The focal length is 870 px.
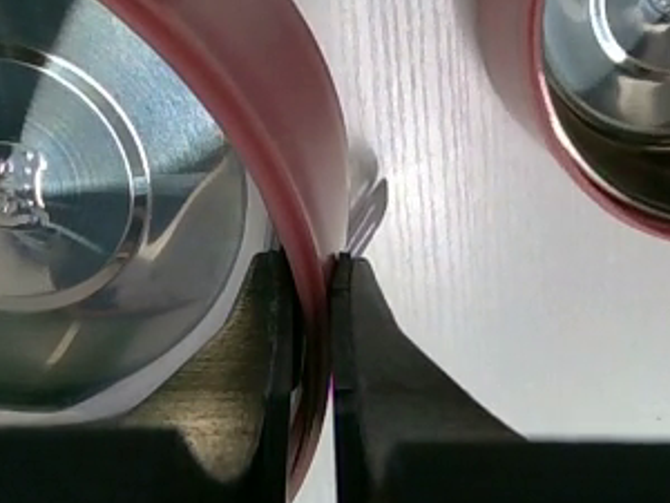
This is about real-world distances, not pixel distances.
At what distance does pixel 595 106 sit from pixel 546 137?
0.07 meters

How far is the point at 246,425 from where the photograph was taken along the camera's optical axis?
0.08m

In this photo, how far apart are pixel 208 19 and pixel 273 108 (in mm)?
15

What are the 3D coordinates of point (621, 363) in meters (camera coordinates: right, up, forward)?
(0.118, -0.045, 0.364)

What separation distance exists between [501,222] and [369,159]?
5.8 centimetres

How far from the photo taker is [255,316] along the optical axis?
11.3 cm

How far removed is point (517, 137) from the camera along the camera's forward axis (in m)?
0.32

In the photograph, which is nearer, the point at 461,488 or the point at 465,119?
the point at 461,488

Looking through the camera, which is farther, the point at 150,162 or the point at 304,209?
the point at 150,162

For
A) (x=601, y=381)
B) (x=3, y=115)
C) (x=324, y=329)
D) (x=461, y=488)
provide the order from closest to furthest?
(x=461, y=488) < (x=324, y=329) < (x=3, y=115) < (x=601, y=381)

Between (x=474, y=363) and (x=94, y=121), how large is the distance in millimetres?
240

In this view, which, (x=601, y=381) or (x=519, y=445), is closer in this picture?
(x=519, y=445)

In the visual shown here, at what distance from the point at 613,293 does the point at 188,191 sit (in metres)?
0.24

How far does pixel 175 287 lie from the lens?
0.16 metres

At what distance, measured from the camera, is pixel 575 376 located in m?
0.36

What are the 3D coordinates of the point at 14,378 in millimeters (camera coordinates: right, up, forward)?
(-62, -24, 171)

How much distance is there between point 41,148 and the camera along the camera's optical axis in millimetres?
152

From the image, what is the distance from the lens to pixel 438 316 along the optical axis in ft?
1.15

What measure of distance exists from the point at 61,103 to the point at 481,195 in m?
0.21

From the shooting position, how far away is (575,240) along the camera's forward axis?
340 millimetres

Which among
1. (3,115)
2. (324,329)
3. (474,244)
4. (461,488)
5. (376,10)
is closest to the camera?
(461,488)

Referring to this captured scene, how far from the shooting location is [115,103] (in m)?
0.15

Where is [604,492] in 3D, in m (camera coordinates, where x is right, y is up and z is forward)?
(0.010, -0.009, 0.033)
